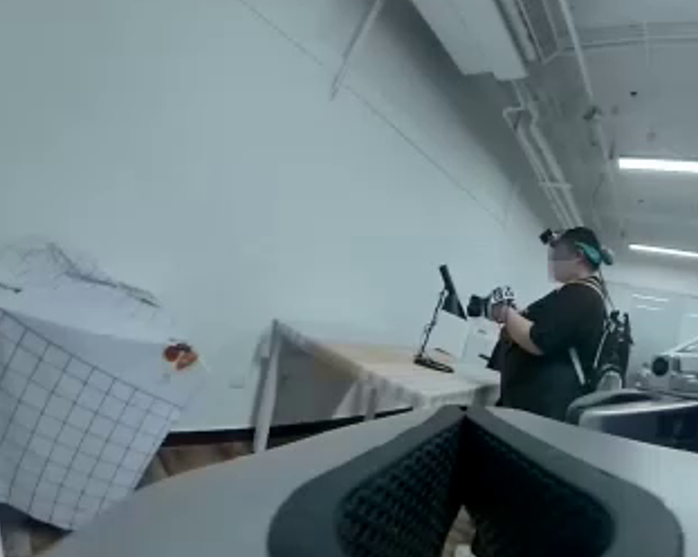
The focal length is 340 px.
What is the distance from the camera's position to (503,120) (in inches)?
120.69

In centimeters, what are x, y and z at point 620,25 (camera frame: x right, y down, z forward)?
(189.3, -190.4, 153.8)

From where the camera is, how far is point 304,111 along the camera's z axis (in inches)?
69.33

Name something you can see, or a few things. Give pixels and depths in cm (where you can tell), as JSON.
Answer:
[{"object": "bare table", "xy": [344, 367], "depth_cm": 143.4}, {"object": "person", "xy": [550, 333]}, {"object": "checked tablecloth", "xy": [77, 416]}]

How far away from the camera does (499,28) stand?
5.394 ft

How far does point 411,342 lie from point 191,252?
178.0 centimetres

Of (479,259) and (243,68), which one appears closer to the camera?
(243,68)

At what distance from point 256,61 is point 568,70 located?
2836 millimetres

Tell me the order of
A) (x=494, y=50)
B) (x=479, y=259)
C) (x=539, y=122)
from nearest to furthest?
(x=494, y=50)
(x=539, y=122)
(x=479, y=259)

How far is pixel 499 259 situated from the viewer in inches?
136.71

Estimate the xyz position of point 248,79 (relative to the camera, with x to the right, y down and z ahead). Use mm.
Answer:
(-541, -940, 1542)

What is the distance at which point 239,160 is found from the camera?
162.8 cm

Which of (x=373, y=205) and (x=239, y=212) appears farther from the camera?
(x=373, y=205)

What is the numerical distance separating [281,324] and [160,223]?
2.416ft

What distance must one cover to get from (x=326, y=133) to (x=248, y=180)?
53.6 centimetres

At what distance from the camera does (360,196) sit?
212.7 cm

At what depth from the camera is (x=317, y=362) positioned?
85.90 inches

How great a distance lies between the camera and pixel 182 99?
1399mm
